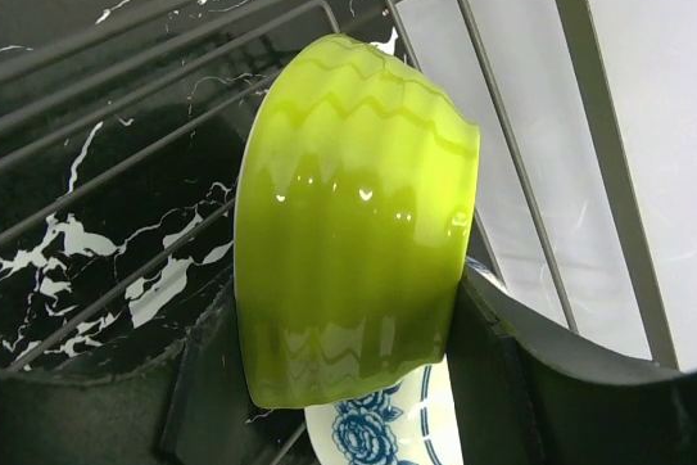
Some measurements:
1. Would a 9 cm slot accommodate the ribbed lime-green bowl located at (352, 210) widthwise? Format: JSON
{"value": true}
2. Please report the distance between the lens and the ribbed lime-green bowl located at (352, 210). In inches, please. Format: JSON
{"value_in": 4.1}
